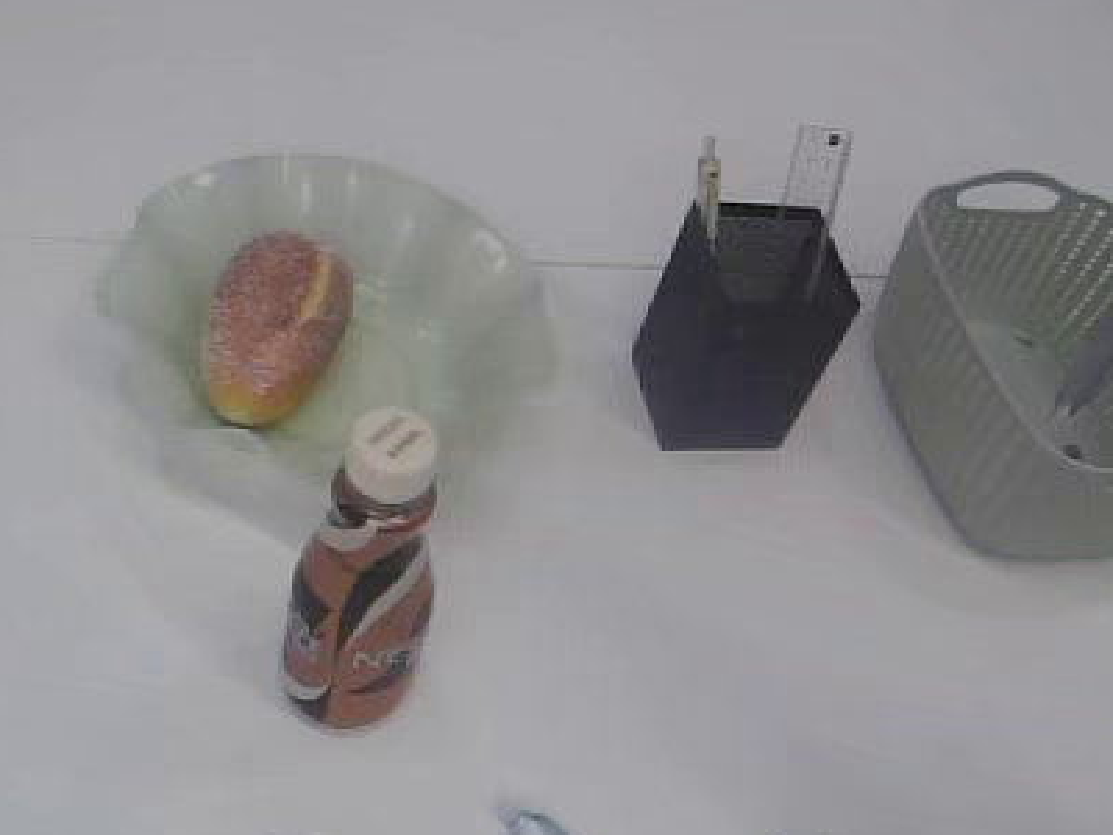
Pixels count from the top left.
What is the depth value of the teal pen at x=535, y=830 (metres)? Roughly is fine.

0.58

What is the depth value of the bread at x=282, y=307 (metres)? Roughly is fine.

0.64

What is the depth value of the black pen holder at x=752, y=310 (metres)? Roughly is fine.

0.64

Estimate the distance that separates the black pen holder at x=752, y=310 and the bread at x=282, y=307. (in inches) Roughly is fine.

9

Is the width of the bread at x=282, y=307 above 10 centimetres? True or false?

false

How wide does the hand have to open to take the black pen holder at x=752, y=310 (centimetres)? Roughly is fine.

9

